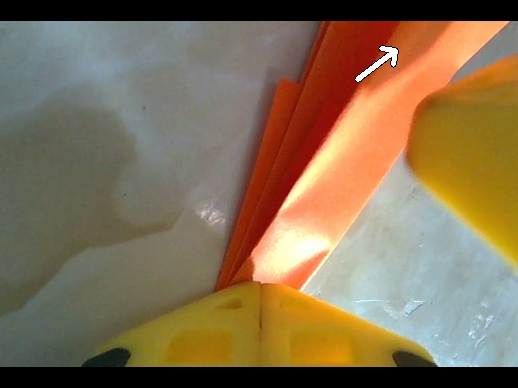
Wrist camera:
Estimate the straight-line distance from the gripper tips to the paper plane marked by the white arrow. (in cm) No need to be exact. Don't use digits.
Seven centimetres.

